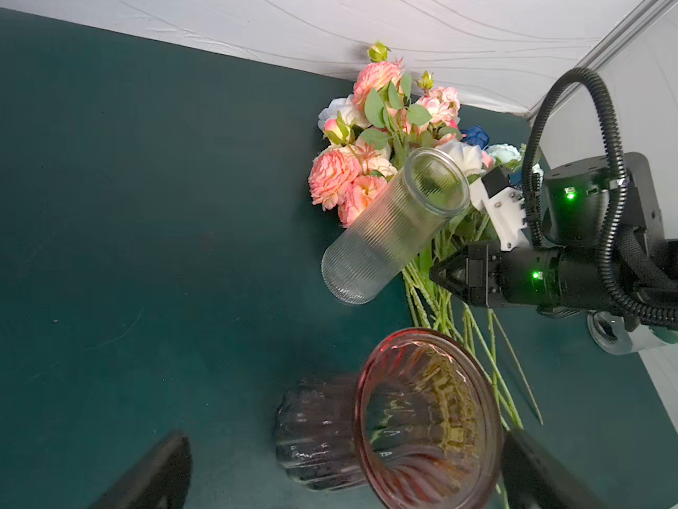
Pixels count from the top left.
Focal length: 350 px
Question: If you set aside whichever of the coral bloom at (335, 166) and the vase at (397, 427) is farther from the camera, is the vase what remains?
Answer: yes

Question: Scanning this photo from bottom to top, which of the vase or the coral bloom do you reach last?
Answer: the coral bloom

